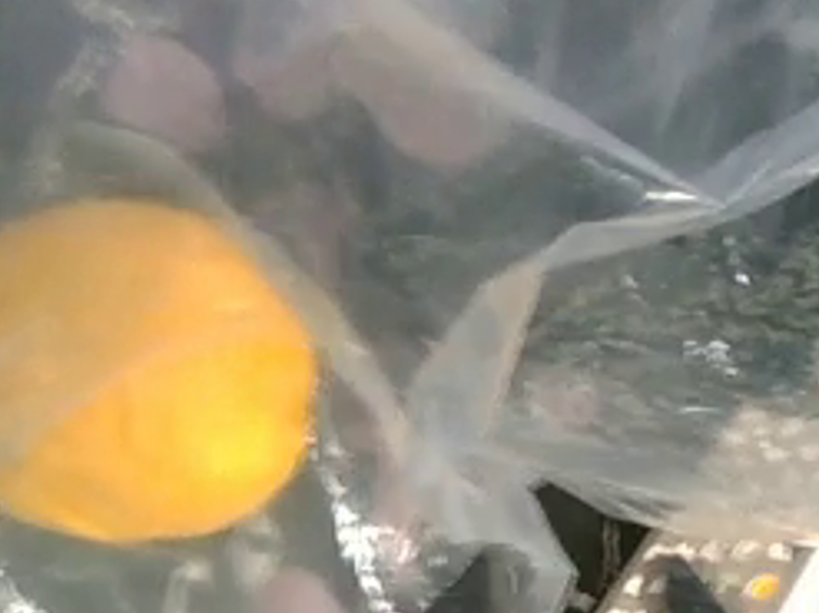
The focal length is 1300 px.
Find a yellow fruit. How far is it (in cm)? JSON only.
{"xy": [124, 376], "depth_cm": 23.1}
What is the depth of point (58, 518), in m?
0.24
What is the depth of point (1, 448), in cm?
23.5
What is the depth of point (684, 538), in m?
0.30
